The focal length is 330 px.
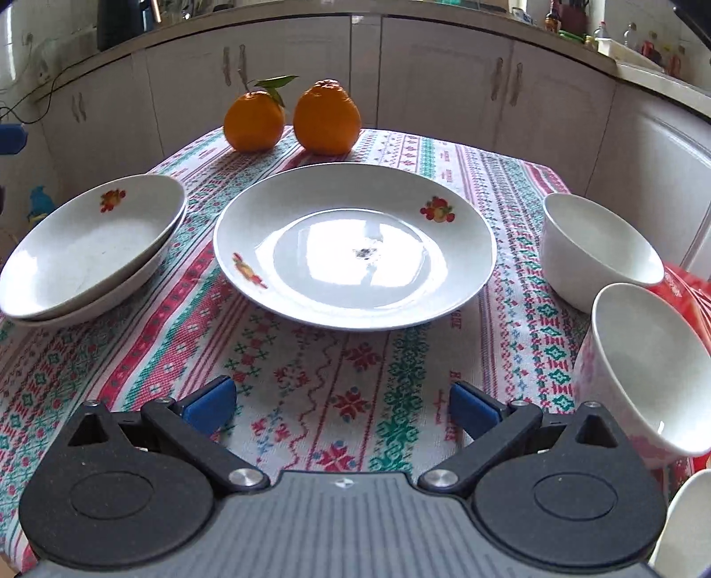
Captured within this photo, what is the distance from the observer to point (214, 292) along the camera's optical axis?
0.20m

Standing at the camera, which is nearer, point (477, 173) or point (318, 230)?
point (318, 230)

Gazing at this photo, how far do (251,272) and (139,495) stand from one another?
160 mm

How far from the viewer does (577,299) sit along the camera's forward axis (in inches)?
7.13

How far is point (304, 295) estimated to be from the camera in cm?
19.8

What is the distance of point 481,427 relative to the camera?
9.9 cm

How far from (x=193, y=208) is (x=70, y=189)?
172.7 cm

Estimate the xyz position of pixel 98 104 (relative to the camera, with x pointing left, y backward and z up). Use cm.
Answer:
(102.4, -89.4, 83.8)

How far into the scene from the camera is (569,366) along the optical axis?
0.538ft

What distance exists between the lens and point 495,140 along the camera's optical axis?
0.86m

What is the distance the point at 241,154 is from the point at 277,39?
0.71 m

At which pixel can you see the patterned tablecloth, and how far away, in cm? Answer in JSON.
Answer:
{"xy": [311, 383], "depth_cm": 15.8}

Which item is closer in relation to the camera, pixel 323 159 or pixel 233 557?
pixel 233 557

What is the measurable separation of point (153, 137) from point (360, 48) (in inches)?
33.21

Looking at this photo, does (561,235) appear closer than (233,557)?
No

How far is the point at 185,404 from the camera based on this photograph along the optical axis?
99 mm

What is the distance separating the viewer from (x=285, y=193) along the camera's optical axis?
25.0cm

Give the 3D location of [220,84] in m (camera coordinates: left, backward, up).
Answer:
(0.411, -0.860, 0.730)
